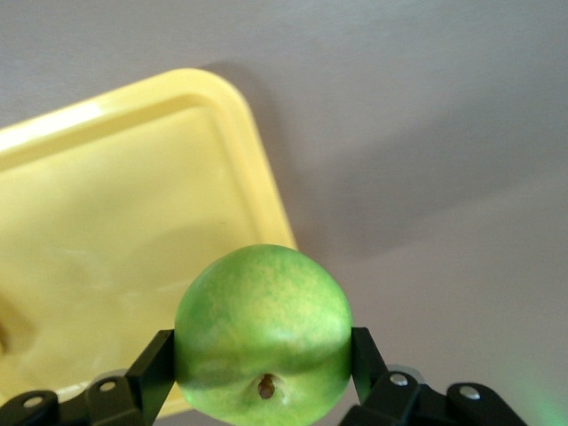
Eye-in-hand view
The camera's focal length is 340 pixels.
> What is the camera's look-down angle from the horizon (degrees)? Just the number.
67
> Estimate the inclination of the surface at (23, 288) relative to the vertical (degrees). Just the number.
89
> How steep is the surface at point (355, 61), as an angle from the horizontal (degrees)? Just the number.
0
